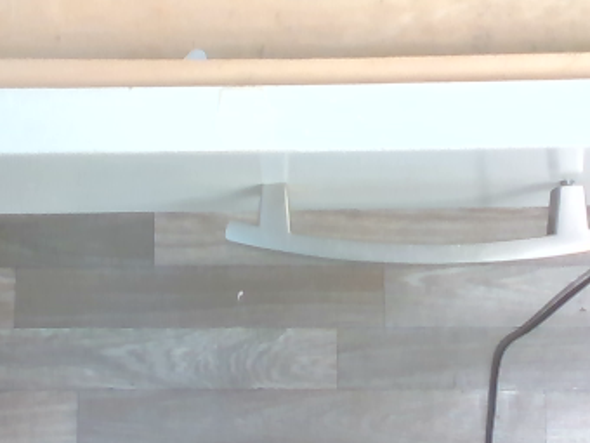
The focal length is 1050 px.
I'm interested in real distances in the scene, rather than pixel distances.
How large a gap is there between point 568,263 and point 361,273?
21.9 centimetres

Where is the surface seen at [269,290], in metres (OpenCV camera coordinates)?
(-0.027, 0.074, 1.122)

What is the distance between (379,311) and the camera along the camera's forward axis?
1120 millimetres

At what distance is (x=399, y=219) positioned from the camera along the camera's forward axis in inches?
44.64

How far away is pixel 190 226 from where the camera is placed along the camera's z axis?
44.50 inches

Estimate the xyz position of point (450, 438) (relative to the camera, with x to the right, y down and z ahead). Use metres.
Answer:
(0.163, 0.228, 1.105)

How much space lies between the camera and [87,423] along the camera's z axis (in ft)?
3.62

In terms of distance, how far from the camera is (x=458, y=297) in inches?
44.19

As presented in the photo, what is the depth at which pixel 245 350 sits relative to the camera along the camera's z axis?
1114 mm

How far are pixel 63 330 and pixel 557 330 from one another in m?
0.53

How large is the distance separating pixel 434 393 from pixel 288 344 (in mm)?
162

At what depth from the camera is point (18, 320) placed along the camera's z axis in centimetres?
111.6

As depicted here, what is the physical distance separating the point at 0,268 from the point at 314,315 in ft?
1.12

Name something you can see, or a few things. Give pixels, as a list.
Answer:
- curved silver handle (424,252)

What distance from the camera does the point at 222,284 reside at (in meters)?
1.12
